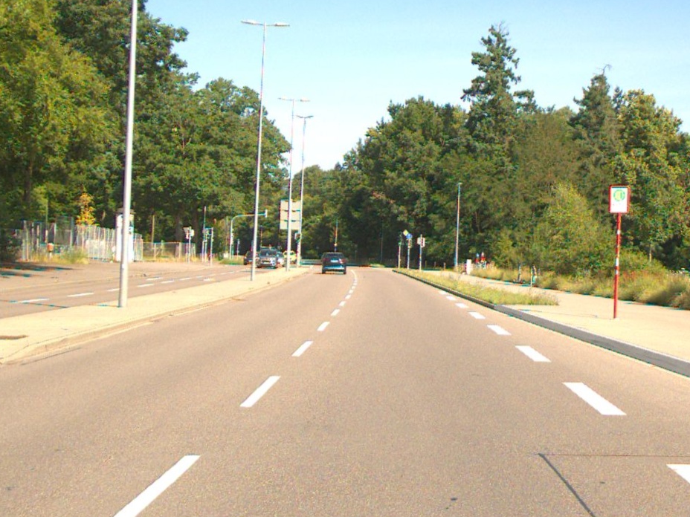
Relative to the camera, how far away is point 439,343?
21.1 metres

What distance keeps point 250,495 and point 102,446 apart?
7.48ft

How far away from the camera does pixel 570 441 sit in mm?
10244

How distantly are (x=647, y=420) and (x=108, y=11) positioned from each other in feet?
175

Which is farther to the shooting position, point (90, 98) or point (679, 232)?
point (90, 98)

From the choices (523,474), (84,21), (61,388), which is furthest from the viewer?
(84,21)

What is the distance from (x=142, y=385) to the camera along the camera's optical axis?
1426 centimetres

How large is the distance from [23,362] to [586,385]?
25.4 ft

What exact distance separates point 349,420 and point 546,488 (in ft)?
11.8

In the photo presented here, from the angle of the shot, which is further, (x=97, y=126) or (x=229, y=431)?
(x=97, y=126)

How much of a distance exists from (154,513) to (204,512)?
0.30 meters

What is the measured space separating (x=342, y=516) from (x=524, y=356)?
39.0 feet

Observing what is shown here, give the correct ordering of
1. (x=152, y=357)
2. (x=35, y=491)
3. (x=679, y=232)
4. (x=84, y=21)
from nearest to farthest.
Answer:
(x=35, y=491) → (x=152, y=357) → (x=679, y=232) → (x=84, y=21)

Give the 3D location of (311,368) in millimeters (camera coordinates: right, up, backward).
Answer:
(-448, -1410, -16166)

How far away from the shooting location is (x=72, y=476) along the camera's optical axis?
336 inches

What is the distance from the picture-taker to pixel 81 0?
5662 centimetres

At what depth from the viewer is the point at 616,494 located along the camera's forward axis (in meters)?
7.81

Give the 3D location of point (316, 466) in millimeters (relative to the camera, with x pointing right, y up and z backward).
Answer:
(-207, -1457, -8844)

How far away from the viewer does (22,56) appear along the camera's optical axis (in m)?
49.0

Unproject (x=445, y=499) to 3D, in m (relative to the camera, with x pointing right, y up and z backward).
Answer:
(0.64, -1.46, -7.58)

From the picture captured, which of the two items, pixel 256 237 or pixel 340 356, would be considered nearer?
pixel 340 356

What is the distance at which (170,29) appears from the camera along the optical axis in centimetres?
5949

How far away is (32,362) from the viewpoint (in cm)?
1696
